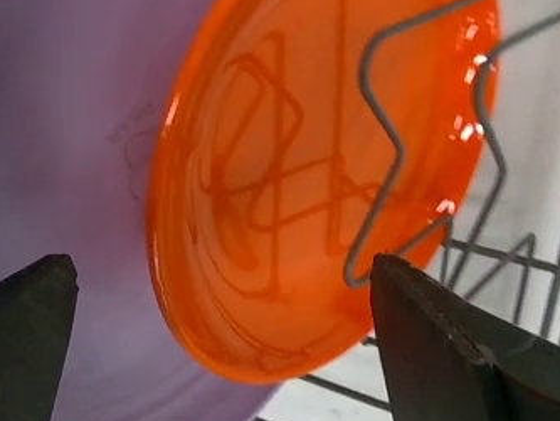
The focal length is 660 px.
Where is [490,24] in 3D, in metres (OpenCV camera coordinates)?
(0.066, -0.059, 0.210)

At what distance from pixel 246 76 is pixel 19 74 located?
55 millimetres

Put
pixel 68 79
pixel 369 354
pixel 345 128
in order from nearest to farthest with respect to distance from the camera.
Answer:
pixel 68 79
pixel 345 128
pixel 369 354

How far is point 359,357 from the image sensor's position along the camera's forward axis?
336 mm

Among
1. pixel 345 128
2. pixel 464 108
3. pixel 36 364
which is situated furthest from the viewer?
pixel 464 108

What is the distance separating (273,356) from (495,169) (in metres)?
0.119

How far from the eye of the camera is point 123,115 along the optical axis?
0.166 m

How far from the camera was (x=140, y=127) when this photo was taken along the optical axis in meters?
0.172

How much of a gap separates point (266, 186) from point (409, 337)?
0.080m

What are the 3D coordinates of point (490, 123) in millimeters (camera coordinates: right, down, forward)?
(79, -33, 250)

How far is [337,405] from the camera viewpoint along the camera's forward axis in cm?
35.9

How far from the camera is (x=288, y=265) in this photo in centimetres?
20.3

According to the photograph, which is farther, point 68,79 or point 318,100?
point 318,100

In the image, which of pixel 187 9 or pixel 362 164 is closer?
pixel 187 9

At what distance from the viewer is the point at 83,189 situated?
0.160 meters

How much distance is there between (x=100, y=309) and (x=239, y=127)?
0.060 metres

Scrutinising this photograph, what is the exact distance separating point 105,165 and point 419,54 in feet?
0.335

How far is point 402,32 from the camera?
193mm

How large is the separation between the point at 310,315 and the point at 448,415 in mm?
117

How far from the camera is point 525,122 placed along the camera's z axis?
24.6cm

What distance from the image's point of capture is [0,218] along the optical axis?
0.140 meters

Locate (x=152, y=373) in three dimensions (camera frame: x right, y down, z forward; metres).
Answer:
(-0.039, 0.049, 0.199)

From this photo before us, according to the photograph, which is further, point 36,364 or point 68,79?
point 68,79
